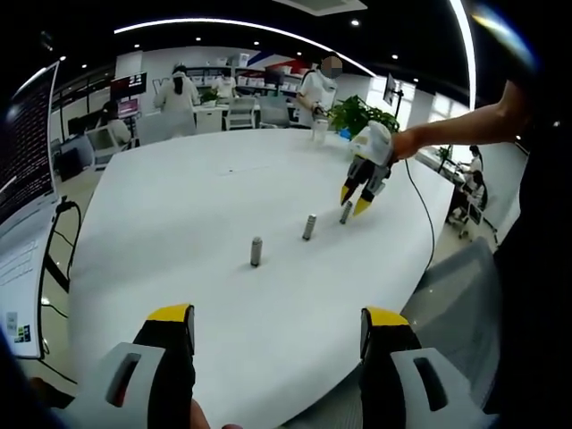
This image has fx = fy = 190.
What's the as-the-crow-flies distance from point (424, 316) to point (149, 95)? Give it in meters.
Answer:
6.131 meters
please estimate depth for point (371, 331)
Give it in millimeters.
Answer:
78 millimeters
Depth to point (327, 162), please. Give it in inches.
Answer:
30.8 inches
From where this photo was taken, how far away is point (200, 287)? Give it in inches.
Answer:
10.1 inches
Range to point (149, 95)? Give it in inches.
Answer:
129.9 inches
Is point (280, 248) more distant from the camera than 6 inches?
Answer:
Yes
